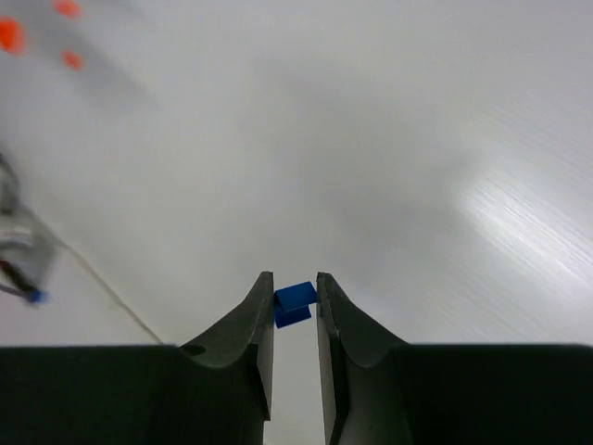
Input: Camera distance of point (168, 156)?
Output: 42.1 cm
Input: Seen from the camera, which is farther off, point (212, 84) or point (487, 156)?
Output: point (212, 84)
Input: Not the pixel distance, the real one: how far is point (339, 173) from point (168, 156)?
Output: 20.5 cm
